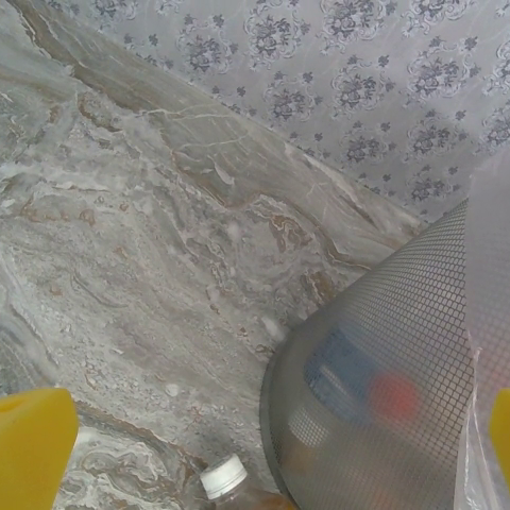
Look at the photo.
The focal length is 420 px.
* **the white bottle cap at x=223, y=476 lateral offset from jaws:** left by 3.9 cm
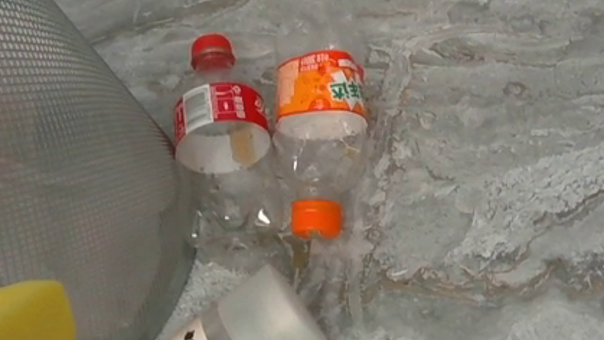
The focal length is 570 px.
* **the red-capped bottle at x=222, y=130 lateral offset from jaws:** left by 7.5 cm
